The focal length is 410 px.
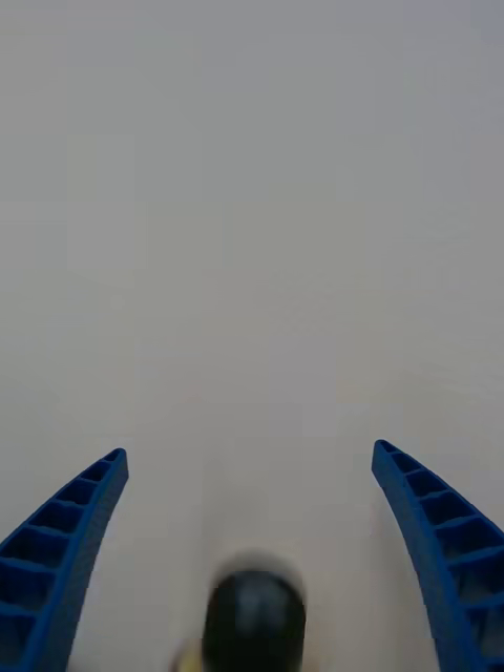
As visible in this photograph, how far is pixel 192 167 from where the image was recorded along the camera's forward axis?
260 mm

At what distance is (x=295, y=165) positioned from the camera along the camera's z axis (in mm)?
256

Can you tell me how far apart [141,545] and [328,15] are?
1.153 ft

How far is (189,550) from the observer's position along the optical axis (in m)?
0.24

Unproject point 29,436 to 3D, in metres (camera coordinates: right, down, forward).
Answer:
(-0.138, 0.062, 0.255)

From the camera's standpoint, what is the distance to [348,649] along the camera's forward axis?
22.0 centimetres

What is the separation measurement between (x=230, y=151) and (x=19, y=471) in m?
0.24

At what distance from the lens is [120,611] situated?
24.3 cm

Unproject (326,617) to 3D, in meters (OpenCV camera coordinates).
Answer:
(0.042, 0.155, 0.224)

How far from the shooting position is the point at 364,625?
22.0 cm

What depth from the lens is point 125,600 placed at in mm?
241

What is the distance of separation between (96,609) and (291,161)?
0.987 feet

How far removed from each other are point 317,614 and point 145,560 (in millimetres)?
102

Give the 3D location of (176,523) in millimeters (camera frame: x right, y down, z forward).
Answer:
(-43, 109, 239)

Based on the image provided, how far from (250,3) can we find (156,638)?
400 mm

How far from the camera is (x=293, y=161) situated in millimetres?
256

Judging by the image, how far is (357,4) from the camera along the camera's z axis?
0.865ft

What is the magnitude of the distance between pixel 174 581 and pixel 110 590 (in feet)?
0.14
